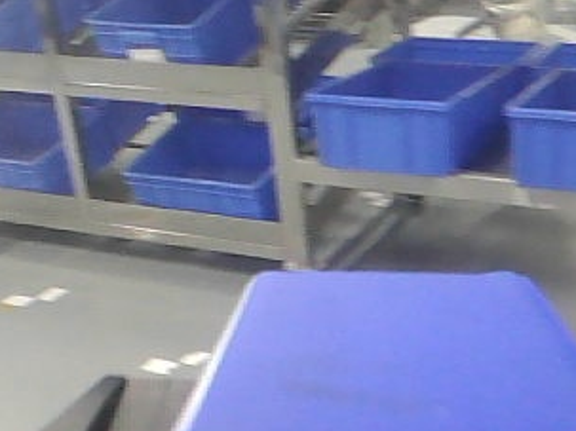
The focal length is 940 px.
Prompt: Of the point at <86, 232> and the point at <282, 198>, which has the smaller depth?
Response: the point at <282, 198>

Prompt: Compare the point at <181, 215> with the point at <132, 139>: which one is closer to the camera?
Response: the point at <181, 215>

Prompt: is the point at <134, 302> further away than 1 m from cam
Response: yes

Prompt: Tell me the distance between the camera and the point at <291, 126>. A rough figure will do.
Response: 2.2 m

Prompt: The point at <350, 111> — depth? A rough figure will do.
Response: 2.1 m

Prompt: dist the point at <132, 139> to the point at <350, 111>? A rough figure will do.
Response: 1.2 m

